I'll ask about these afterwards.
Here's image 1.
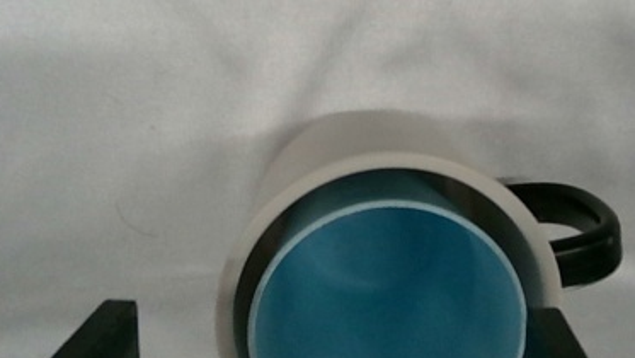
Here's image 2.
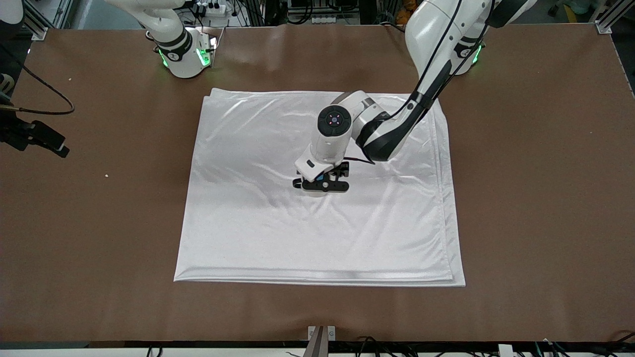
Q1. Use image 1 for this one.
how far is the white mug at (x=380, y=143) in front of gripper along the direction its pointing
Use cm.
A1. 6.4 centimeters.

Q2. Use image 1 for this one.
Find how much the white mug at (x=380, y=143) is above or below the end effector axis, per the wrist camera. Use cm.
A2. Up: 3.8 centimeters.

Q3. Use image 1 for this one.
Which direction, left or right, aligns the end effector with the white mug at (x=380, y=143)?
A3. Right.

